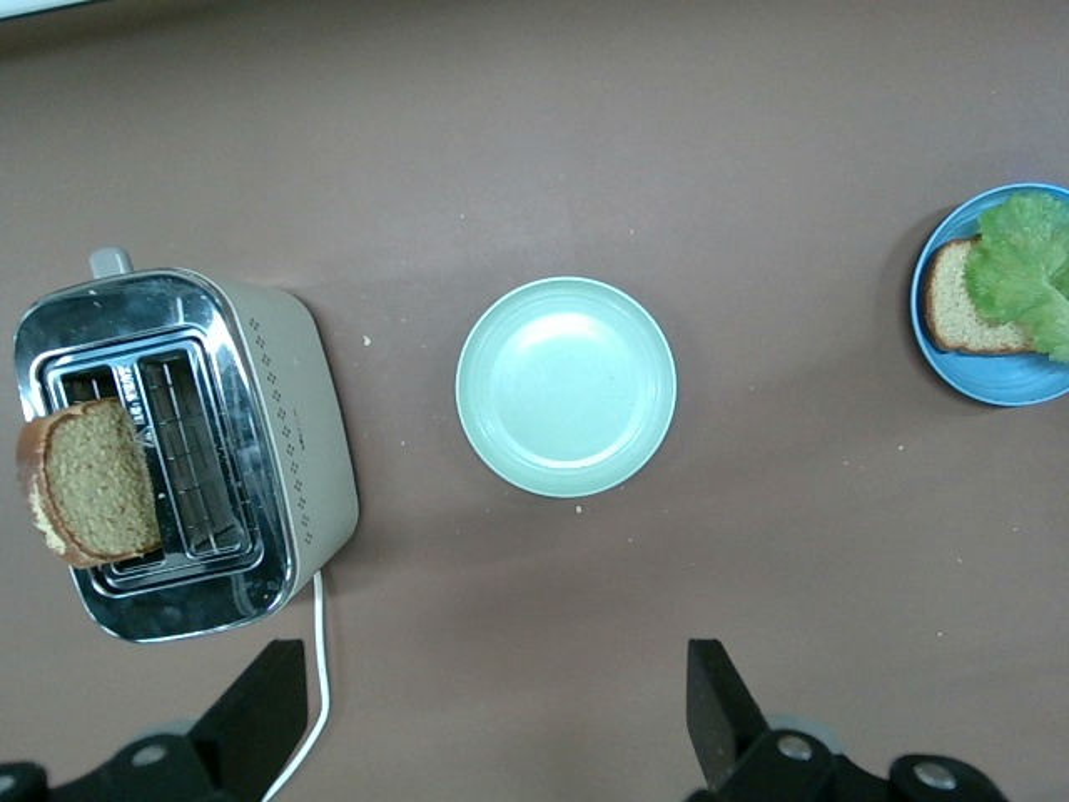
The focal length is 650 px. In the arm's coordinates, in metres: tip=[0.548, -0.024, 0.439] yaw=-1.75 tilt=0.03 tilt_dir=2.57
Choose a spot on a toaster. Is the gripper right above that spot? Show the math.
Toaster: at (212, 363)
Spot straight below the gripper: (535, 418)
Error right in the picture ~ -0.206 m
Error up in the picture ~ 0.065 m
Picture right, in the arm's axes = (cos(yaw), sin(yaw)) = (cos(-1.75), sin(-1.75)) = (-0.178, -0.984)
Picture up, in the arm's axes = (-sin(yaw), cos(yaw)) = (0.984, -0.178)
Move = error right * picture right + error up * picture up = -0.206 * (-0.178, -0.984) + 0.065 * (0.984, -0.178) = (0.101, 0.191) m
New position = tip + move = (0.548, -0.024) + (0.101, 0.191) = (0.649, 0.167) m
Length of the move = sqrt(0.101**2 + 0.191**2) = 0.216 m
Lined up (within 0.02 m)? 0.216 >= 0.02, so no
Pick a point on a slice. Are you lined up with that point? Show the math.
Slice: at (84, 472)
Spot straight below the gripper: (535, 418)
Error right in the picture ~ -0.280 m
Error up in the picture ~ 0.000 m
Picture right, in the arm's axes = (cos(yaw), sin(yaw)) = (cos(-1.75), sin(-1.75)) = (-0.178, -0.984)
Picture up, in the arm's axes = (-sin(yaw), cos(yaw)) = (0.984, -0.178)
Move = error right * picture right + error up * picture up = -0.280 * (-0.178, -0.984) + 0.000 * (0.984, -0.178) = (0.050, 0.276) m
New position = tip + move = (0.548, -0.024) + (0.050, 0.276) = (0.598, 0.252) m
Length of the move = sqrt(0.050**2 + 0.276**2) = 0.280 m
Lined up (within 0.02 m)? 0.280 >= 0.02, so no
